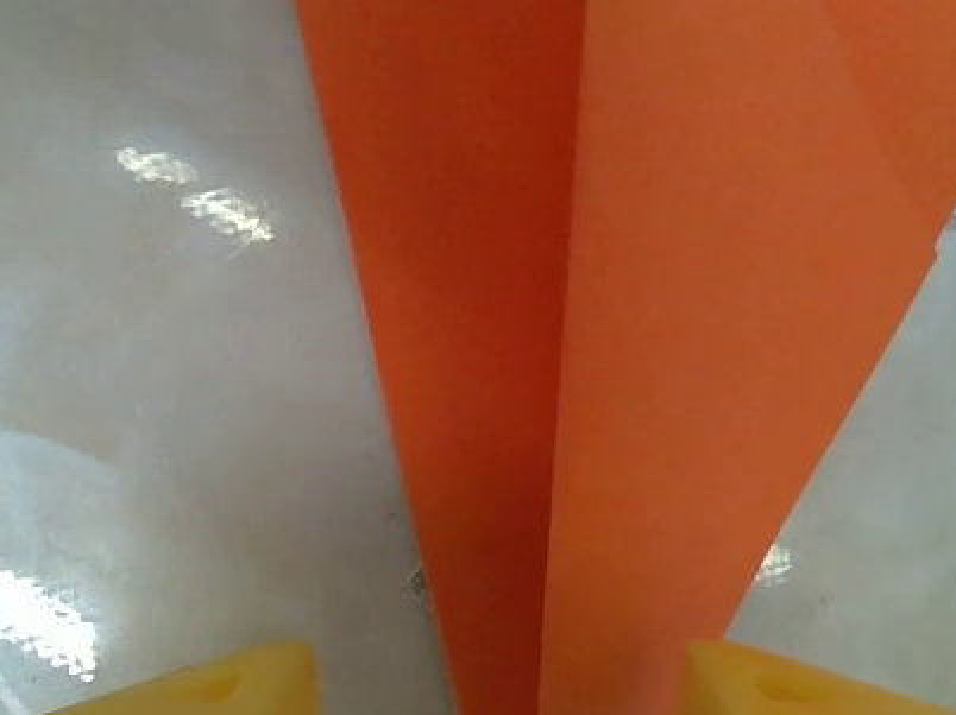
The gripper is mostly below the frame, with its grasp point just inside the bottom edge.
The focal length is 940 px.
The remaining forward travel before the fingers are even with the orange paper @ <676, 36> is 0.043 m.
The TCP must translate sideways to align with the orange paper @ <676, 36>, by 0.020 m to the right.
